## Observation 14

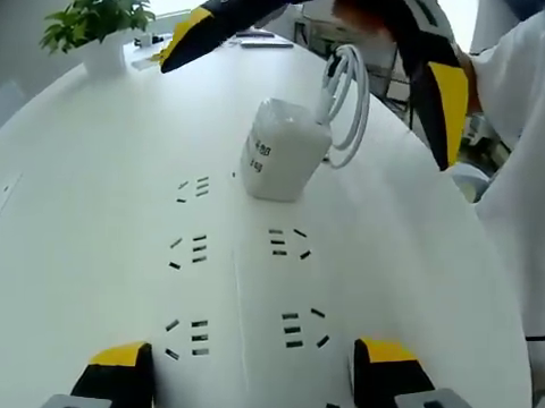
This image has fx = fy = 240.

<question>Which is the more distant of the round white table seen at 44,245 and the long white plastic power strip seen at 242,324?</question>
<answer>The round white table.</answer>
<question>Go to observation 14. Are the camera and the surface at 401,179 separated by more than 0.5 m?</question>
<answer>No.</answer>
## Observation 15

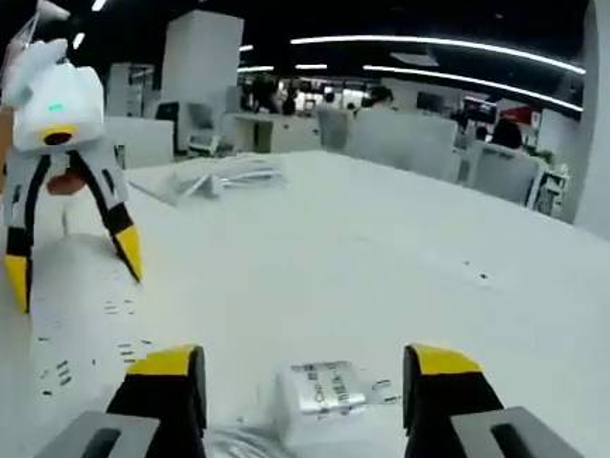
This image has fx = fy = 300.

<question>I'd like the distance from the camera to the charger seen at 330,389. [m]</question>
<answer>0.120 m.</answer>
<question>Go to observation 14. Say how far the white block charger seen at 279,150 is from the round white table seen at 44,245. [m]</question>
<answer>0.209 m.</answer>
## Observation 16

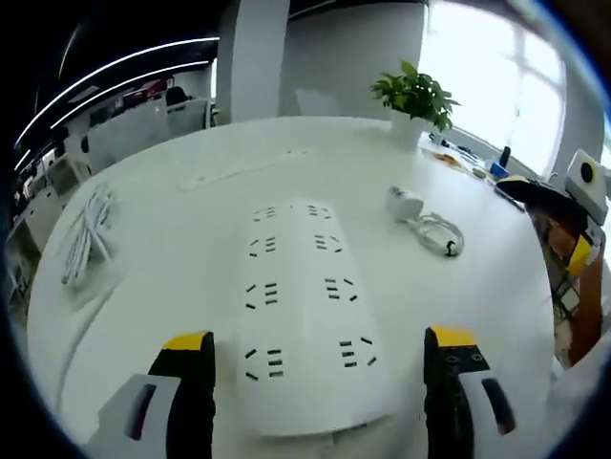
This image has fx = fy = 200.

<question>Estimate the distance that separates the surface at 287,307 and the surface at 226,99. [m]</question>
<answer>2.838 m.</answer>
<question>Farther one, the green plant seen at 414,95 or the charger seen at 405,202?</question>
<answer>The green plant.</answer>
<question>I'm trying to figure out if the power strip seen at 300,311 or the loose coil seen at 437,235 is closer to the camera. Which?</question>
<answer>The power strip.</answer>
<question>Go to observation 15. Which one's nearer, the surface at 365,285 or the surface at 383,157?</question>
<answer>The surface at 365,285.</answer>
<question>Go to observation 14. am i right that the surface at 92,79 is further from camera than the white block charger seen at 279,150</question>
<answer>Yes.</answer>
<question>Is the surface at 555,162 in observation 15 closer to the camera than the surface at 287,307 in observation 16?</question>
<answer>No.</answer>
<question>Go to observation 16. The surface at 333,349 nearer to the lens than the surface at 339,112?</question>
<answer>Yes.</answer>
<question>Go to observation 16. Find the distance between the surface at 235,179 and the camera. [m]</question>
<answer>0.304 m.</answer>
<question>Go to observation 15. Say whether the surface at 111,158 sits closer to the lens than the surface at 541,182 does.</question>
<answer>Yes.</answer>
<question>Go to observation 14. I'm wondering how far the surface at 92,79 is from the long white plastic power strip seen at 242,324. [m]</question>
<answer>0.784 m.</answer>
